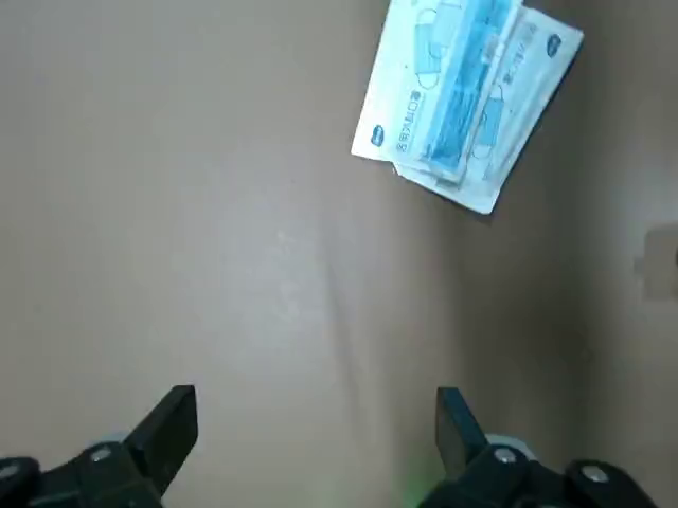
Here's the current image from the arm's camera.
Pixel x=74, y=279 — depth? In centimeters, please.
60.0
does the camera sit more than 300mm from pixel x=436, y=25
yes
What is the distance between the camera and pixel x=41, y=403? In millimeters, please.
655
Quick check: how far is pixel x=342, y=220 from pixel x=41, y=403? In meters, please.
0.568
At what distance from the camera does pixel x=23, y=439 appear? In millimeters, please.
673
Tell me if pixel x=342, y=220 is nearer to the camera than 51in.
yes
